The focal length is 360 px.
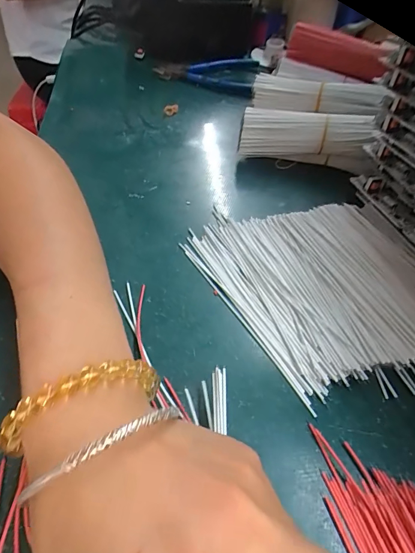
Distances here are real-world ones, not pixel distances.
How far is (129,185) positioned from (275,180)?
13.4cm

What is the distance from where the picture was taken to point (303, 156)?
33.7 centimetres

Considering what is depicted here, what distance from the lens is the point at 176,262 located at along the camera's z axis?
10.51 inches

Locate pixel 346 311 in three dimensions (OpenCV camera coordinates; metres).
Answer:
(0.087, 0.022, 0.228)

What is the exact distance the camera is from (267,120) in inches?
13.02

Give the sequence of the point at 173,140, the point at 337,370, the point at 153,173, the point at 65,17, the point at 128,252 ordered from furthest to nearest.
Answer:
the point at 65,17 > the point at 173,140 > the point at 153,173 > the point at 128,252 > the point at 337,370

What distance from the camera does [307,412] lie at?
0.19 metres

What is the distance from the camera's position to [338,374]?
204mm

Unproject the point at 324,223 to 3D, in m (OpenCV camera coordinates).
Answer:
(0.089, -0.041, 0.278)

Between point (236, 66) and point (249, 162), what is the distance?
175mm

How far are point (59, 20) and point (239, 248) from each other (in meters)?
1.03

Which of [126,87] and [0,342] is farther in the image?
[126,87]

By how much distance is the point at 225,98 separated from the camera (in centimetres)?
43.3

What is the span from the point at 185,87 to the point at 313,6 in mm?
171

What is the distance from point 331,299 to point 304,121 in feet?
0.57

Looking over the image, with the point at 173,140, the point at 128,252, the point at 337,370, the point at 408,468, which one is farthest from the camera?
the point at 173,140

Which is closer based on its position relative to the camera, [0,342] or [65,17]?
[0,342]

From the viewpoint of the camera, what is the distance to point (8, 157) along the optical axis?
0.23 meters

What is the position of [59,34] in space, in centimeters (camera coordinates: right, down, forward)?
(-39.5, -64.4, 96.8)

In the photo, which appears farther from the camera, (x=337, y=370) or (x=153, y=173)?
(x=153, y=173)

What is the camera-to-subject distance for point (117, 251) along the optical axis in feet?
0.90

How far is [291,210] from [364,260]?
73 mm

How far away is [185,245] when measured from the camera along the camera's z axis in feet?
0.91
